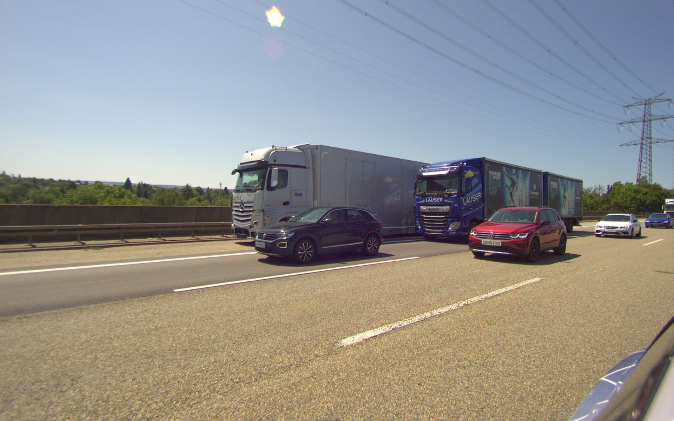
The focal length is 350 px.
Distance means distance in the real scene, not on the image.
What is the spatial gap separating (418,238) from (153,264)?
1229 centimetres

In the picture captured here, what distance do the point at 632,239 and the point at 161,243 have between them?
2362cm

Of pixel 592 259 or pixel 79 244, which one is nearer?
pixel 592 259

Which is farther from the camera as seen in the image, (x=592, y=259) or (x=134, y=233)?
(x=134, y=233)

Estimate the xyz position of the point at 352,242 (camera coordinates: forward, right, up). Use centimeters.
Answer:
(1019, 58, -101)

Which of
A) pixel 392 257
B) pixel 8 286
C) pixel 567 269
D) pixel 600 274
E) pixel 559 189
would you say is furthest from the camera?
pixel 559 189

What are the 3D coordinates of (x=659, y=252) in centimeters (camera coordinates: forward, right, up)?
(1286, 1207, -162)

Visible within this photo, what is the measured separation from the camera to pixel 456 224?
15361 mm

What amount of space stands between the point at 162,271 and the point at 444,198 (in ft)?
39.1

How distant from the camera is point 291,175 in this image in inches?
539

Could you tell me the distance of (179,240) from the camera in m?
14.0

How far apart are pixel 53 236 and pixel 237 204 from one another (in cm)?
657

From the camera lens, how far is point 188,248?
12217 mm

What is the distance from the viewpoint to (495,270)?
8531mm

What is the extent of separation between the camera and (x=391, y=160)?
17.7m

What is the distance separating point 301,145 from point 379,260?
21.6 feet

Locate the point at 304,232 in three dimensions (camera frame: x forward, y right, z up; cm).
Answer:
(919, -74, -66)

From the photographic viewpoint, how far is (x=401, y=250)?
39.9 feet

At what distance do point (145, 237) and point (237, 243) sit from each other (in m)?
3.88

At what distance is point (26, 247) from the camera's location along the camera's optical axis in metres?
11.2

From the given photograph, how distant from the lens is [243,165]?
1475cm

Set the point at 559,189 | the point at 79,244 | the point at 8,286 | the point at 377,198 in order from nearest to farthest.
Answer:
1. the point at 8,286
2. the point at 79,244
3. the point at 377,198
4. the point at 559,189

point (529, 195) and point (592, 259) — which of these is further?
point (529, 195)
